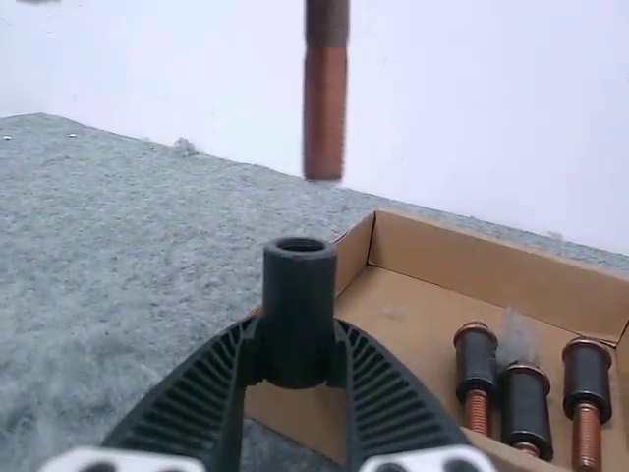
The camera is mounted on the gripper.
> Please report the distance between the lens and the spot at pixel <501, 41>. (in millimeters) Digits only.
354
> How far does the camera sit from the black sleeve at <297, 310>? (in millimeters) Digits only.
113
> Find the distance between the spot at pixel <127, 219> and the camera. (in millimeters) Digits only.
341
